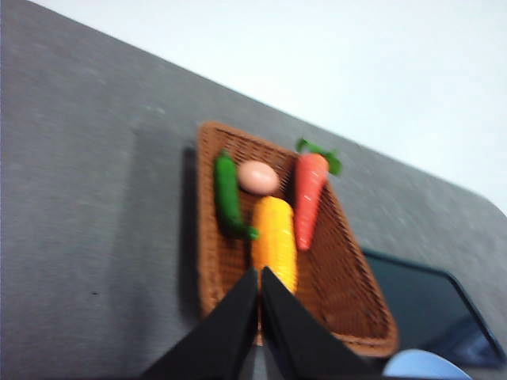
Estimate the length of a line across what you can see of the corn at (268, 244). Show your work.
True size ≈ 4.7 cm
Edge pixels: (251, 245), (296, 244)
Size in the image = √((296 − 251)² + (245 − 244)²) = 45 px
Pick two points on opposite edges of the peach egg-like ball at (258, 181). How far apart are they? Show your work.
True size ≈ 4.4 cm
Edge pixels: (258, 161), (258, 195)
Size in the image = 195 − 161 = 34 px
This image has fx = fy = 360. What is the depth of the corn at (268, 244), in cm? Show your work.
Depth = focal length × true size / size in the image = 360 × 4.7 / 45 = 37.6 cm
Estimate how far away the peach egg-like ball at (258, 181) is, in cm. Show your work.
Depth = focal length × true size / size in the image = 360 × 4.4 / 34 = 46.6 cm
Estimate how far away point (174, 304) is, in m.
0.320
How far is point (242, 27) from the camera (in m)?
0.692
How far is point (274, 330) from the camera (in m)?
0.088
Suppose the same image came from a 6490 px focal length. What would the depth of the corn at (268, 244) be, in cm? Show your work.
Depth = focal length × true size / size in the image = 6490 × 4.7 / 45 = 677.8 cm
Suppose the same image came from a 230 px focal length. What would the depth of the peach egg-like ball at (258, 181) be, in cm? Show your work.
Depth = focal length × true size / size in the image = 230 × 4.4 / 34 = 29.8 cm
